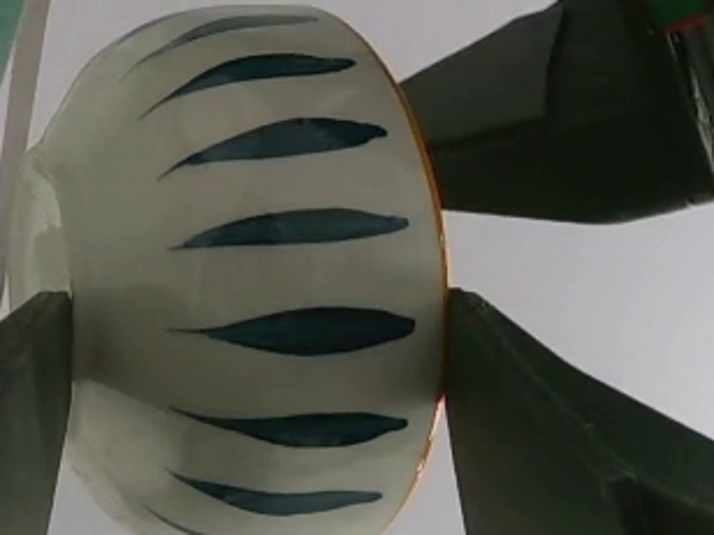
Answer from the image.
> Quick one: the surface at [515, 457] or the surface at [137, 242], which is farther out from the camera?
The surface at [137, 242] is the farther one.
> If I drew a straight line from the surface at [137, 242] to the surface at [45, 3], how long would it be?
The distance is about 0.325 m.
> Tell me the distance between the camera and the surface at [45, 3].
It's 0.417 m away.
> How far is the surface at [418, 390] from me, looking through this camera?
It's about 0.143 m away.
> Is the surface at [242, 350] located more distant from the camera compared to the surface at [460, 86]? Return a boolean.
False
